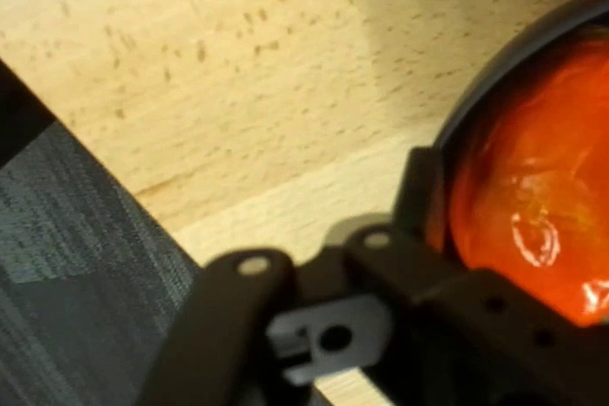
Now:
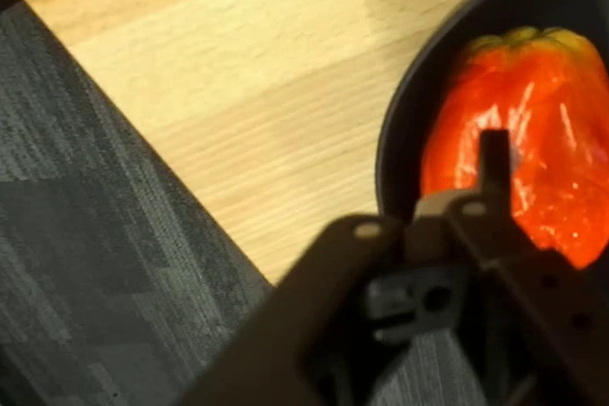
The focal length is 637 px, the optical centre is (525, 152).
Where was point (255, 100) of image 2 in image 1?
hidden
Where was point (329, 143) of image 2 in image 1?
hidden
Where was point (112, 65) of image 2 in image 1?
[213, 245]
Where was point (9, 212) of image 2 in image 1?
[39, 312]
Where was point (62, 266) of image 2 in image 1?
[92, 362]
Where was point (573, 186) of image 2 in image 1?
moved
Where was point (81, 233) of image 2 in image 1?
[110, 327]
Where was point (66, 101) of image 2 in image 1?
[94, 198]
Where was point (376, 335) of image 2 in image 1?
on the gripper
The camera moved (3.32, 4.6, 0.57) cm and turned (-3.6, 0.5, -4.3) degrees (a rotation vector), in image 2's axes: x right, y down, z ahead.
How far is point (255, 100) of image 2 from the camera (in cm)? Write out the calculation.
Same point in image 1: hidden, so can't triangulate
Estimated depth ≈ 25.9 cm
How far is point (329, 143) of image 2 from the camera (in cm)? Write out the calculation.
Same point in image 1: hidden, so can't triangulate
Estimated depth ≈ 27.0 cm
